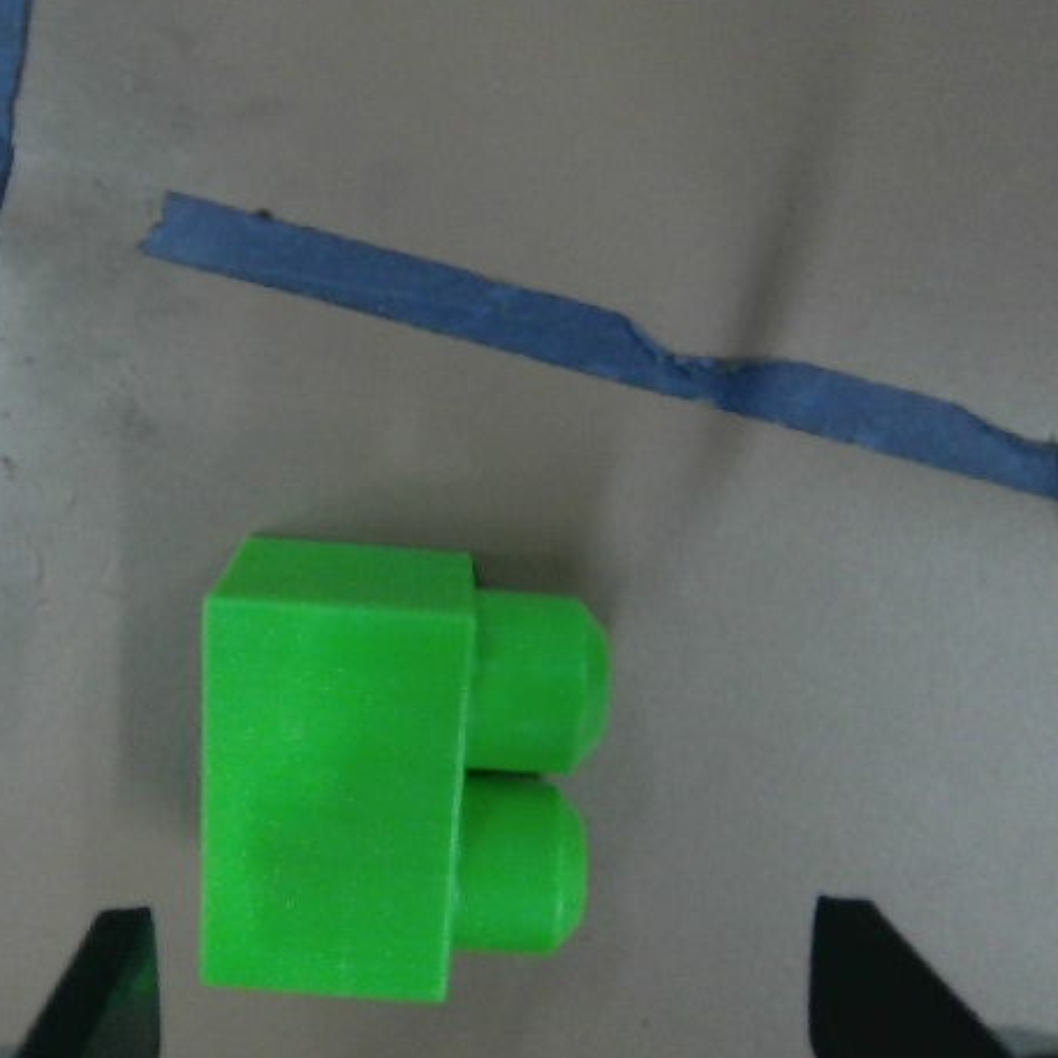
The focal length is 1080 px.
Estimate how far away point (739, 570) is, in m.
0.174
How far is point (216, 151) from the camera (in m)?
0.161
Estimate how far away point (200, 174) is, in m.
0.162
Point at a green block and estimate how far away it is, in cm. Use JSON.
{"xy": [371, 679], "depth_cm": 15.0}
